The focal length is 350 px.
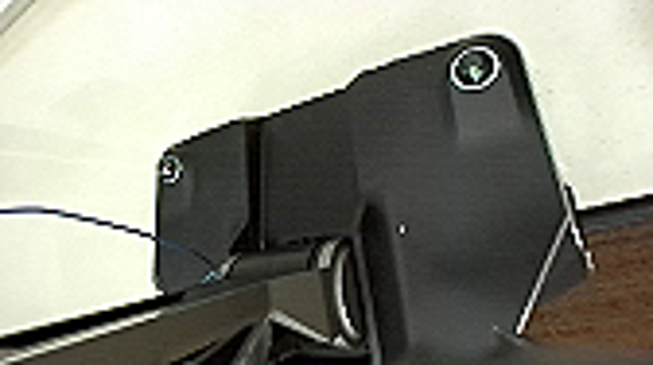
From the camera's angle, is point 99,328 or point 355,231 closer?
point 99,328

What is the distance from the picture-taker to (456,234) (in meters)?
0.410

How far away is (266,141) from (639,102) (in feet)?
2.048

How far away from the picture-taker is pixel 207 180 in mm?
617

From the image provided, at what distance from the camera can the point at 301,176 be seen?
565 millimetres

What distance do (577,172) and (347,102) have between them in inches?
16.58

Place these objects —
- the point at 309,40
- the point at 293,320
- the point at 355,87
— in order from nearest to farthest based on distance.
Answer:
the point at 293,320 → the point at 355,87 → the point at 309,40

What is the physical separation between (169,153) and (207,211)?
0.155 metres

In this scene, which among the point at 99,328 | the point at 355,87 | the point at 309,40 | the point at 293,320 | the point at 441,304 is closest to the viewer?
the point at 99,328

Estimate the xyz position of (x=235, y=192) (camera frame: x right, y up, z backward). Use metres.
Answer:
(-0.149, -0.017, -0.581)

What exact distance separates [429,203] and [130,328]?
339 mm

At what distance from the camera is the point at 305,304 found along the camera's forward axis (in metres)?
0.351

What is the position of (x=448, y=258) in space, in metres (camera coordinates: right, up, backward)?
(0.143, -0.089, -0.408)

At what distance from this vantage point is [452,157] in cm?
42.8

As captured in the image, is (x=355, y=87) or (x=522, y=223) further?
(x=355, y=87)

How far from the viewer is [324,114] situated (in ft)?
1.890

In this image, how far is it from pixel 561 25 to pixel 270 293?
2.256 feet

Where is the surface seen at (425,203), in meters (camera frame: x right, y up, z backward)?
(0.122, -0.027, -0.430)

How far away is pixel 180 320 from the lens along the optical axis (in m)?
0.211

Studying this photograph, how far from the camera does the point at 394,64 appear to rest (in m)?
0.478

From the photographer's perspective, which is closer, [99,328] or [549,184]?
[99,328]

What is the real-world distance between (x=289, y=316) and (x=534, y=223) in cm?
27.6

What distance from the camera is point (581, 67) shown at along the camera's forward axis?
0.615 m
